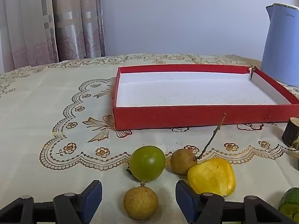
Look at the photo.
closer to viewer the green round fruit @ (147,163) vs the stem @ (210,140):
the green round fruit
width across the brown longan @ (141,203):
2.9 centimetres
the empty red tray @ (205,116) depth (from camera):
25.9 centimetres
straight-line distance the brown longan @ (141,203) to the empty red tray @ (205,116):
16.0 centimetres
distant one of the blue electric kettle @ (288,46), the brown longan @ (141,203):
the blue electric kettle
